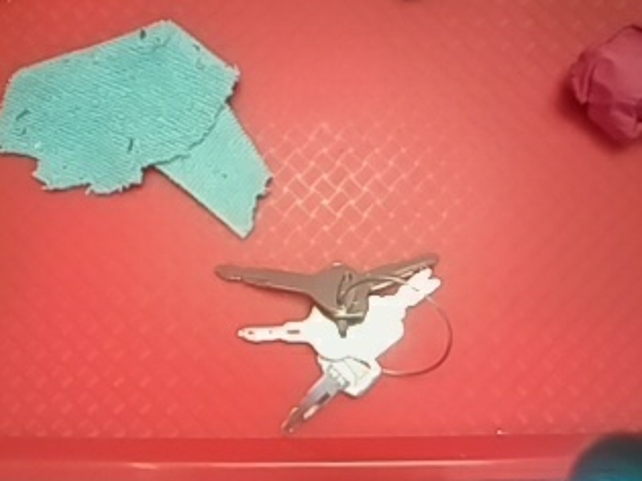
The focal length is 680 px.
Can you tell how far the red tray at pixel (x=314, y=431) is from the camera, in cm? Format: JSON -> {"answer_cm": 28}
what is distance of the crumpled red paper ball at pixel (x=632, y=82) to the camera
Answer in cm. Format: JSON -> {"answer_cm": 29}
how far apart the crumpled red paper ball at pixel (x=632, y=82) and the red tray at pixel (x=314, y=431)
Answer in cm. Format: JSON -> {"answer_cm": 20}
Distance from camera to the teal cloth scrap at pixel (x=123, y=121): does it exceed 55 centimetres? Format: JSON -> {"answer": false}
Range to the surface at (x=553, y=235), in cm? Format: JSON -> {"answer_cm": 30}
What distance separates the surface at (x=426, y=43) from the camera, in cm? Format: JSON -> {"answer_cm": 31}
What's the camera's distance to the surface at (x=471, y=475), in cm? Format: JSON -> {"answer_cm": 27}
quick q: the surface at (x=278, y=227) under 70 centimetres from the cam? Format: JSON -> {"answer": true}
